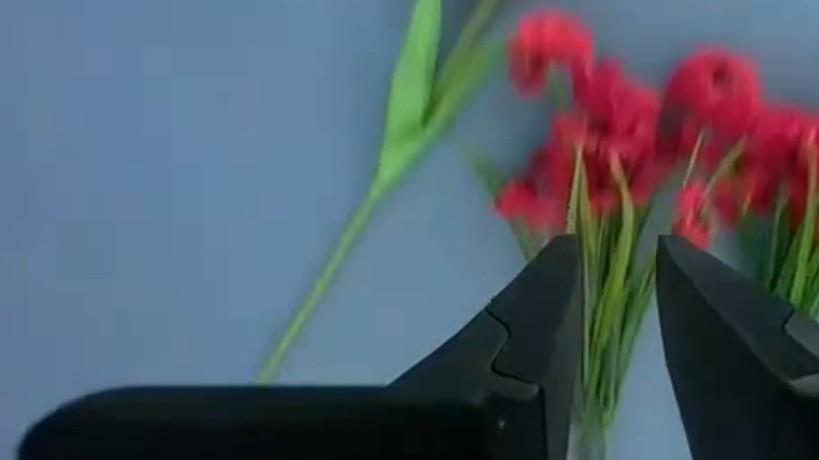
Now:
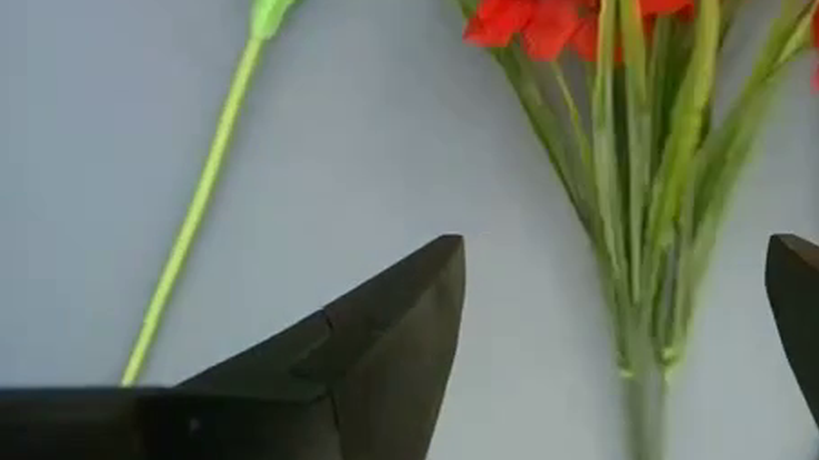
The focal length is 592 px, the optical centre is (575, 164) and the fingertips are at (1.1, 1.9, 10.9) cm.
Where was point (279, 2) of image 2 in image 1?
[387, 182]
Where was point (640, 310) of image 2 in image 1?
[588, 390]
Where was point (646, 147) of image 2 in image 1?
[595, 283]
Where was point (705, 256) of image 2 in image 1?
[629, 351]
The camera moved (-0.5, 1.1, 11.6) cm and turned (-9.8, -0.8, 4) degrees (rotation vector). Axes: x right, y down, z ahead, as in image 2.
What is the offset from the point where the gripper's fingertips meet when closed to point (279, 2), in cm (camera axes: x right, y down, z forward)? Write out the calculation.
Match in image 1: (387, 182)
Lens distortion: small
With the camera's turn undone = (387, 182) rotated by (9.8, 0.8, -4) degrees = (393, 93)
Shift in x = 393 - 279 = 114 px
Pixels from centre = 393 - 575 = -182 px
Depth = (focal length * move right - pixels from centre * move ahead) / shift = (592 * (-0.5) - (-182) * 11.6) / 114 = (-296 - (-2111.2)) / 114 = 1815.2 / 114 = 15.9 cm
Right of the camera = (x - centre x) * depth / focal length = (279 - 575) * 15.9 / 592 = -8.0 cm
Down from the camera = (y - centre y) * depth / focal length = (2 - 164) * 15.9 / 592 = -4.4 cm
From the fingertips = (right, down, depth) - fingertips = (-8.0, -4.4, 15.9) - (1.1, 1.9, 10.9) = (-9.1, -6.3, 5.0) cm
Between the fingers? no
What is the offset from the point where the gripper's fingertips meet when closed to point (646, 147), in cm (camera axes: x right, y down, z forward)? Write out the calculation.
Match in image 1: (595, 283)
Lens distortion: small
With the camera's turn undone = (595, 283) rotated by (9.8, 0.8, -4) degrees = (607, 178)
Shift in x = 607 - 646 = -39 px
Pixels from centre = 607 - 575 = 32 px
Depth = (focal length * move right - pixels from centre * move ahead) / shift = (592 * (-0.5) - 32 * 11.6) / (-39) = (-296 - 371.2) / (-39) = -667.2 / (-39) = 17.1 cm
Right of the camera = (x - centre x) * depth / focal length = (646 - 575) * 17.1 / 592 = 2.1 cm
Down from the camera = (y - centre y) * depth / focal length = (147 - 164) * 17.1 / 592 = -0.5 cm
From the fingertips = (right, down, depth) - fingertips = (2.1, -0.5, 17.1) - (1.1, 1.9, 10.9) = (1.0, -2.4, 6.2) cm
Between the fingers? no
